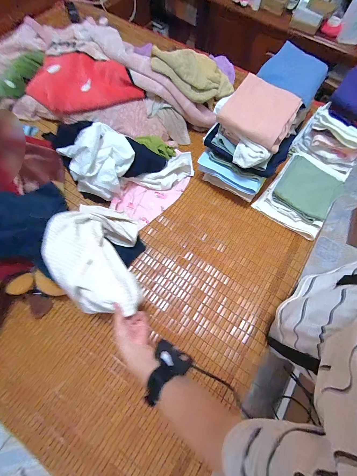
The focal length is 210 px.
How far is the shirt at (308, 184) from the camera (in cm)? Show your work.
Endpoints: (281, 176), (332, 205)
Physical size ≈ 22.5 cm
Apparent size = √((332 − 281)² + (205 − 176)²) = 59 px
Distance from the camera = focal length × physical size / apparent size = 210 × 22.5 / 59 = 80.1 cm
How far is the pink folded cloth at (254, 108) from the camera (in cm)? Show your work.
Endpoints: (227, 100), (289, 131)
Physical size ≈ 22.7 cm
Apparent size = √((289 − 227)² + (131 − 100)²) = 69 px
Distance from the camera = focal length × physical size / apparent size = 210 × 22.7 / 69 = 69.1 cm
